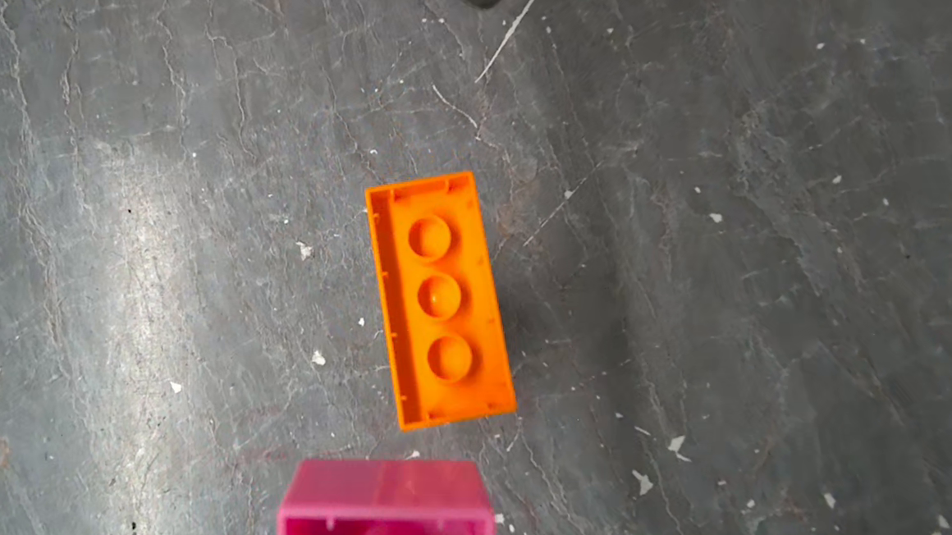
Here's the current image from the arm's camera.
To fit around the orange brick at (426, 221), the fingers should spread 3 cm.
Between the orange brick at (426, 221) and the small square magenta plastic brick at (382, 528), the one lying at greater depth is the orange brick.
